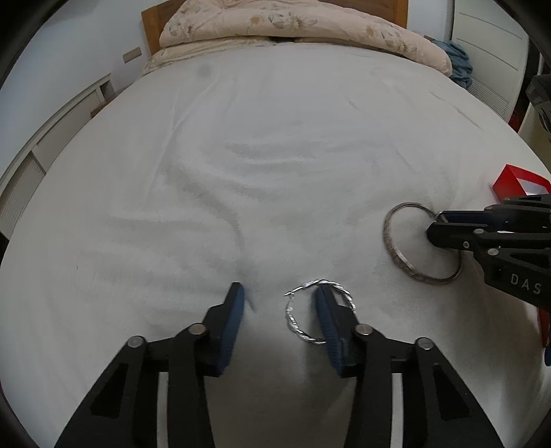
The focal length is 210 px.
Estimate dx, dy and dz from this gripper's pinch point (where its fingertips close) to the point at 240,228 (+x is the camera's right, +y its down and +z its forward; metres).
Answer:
(-0.026, -0.039, 0.005)

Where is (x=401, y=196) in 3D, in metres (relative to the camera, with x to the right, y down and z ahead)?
(0.093, -0.030, 0.144)

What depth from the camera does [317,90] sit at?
0.895 ft

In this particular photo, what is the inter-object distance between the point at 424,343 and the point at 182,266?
0.443 feet

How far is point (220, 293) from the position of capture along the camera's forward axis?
0.113 meters

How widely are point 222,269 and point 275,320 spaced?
1.69 inches

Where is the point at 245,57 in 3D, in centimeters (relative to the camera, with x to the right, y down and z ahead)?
(-11.6, -58.3, 50.9)

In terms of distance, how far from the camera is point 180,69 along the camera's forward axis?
54.4cm

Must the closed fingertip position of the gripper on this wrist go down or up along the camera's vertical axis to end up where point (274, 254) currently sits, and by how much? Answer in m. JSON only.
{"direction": "up", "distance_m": 0.024}

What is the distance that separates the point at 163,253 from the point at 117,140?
0.291 meters

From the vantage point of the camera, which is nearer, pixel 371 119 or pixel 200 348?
pixel 200 348

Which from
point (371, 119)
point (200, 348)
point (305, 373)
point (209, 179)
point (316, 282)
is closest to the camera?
point (200, 348)

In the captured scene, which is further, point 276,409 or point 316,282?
point 316,282

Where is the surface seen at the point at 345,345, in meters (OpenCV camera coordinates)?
(0.024, 0.041, 0.068)

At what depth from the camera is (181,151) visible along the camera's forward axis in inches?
7.67

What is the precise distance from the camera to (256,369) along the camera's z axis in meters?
0.090

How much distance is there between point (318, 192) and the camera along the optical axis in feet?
0.489

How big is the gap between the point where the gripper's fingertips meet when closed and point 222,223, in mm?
59

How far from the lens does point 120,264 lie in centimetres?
12.5

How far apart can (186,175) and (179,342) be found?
0.487ft

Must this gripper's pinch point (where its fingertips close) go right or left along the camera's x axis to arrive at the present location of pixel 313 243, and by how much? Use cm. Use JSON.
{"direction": "right", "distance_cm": 2.0}

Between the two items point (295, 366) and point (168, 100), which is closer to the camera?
point (295, 366)

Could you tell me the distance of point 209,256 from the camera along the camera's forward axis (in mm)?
126

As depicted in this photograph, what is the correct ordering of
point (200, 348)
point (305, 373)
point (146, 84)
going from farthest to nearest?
point (146, 84), point (305, 373), point (200, 348)

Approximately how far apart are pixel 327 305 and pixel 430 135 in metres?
0.259

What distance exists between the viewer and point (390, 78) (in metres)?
0.351

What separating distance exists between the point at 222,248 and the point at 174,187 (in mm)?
82
